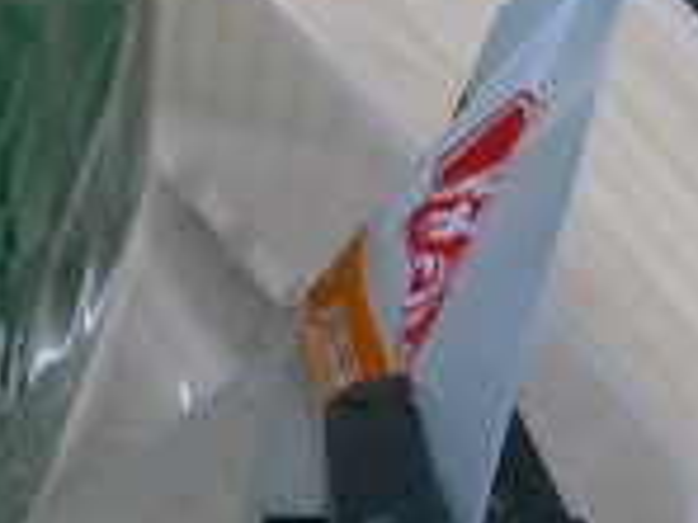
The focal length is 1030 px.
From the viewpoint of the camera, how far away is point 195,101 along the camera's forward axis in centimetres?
30.0

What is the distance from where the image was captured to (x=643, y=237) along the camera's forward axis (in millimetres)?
342

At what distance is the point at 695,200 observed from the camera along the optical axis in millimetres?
352

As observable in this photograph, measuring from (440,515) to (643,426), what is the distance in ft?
0.790

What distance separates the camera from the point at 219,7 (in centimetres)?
25.8

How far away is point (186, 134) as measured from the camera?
1.033 feet

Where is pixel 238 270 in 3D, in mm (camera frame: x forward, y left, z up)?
(311, 34, -3)

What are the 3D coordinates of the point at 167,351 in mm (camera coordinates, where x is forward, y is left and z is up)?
(297, 53, -26)

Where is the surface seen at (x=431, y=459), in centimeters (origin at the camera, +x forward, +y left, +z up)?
(9.2, -0.7, -1.8)

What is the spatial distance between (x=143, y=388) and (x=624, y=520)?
14.4 cm

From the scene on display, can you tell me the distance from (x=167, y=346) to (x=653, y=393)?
0.488 ft

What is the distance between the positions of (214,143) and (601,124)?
0.451ft

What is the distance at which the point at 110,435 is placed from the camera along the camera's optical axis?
0.924ft

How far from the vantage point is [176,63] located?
0.964 ft

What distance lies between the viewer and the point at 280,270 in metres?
0.306

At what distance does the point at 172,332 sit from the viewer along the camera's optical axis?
300 mm

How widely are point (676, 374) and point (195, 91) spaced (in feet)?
0.554
